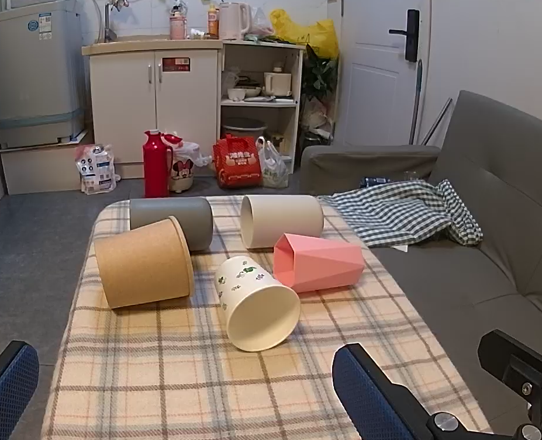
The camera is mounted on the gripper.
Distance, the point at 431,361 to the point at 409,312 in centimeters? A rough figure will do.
8
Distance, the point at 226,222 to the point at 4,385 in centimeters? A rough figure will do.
49
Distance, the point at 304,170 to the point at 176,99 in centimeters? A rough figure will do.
101
